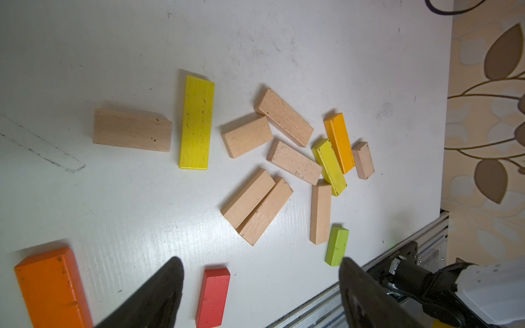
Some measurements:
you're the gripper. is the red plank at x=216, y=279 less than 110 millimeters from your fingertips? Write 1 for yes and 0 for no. 0
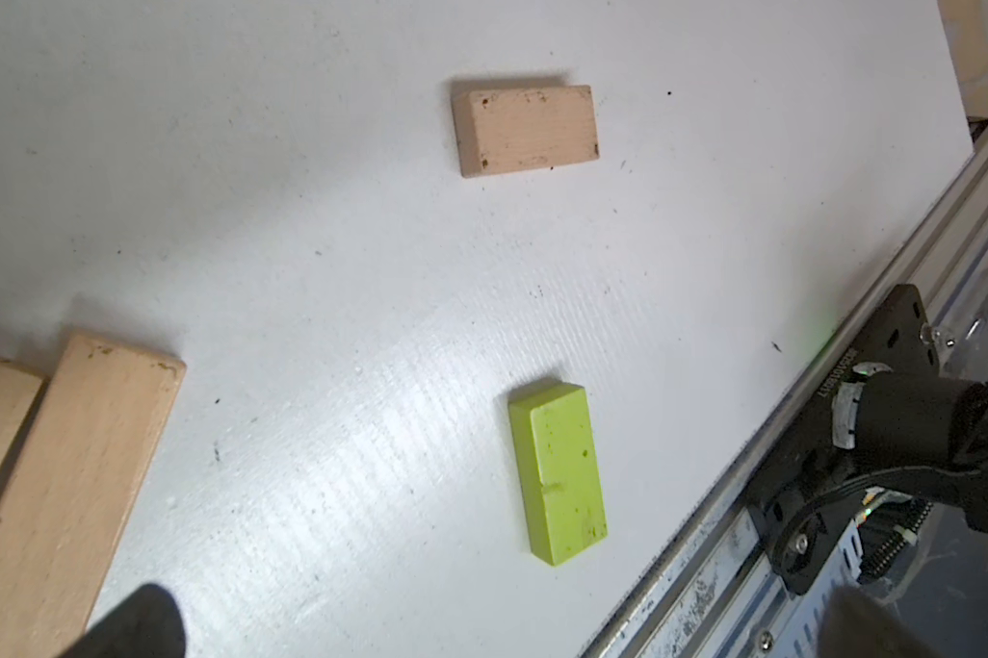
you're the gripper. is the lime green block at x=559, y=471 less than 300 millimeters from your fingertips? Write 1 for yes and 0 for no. 1
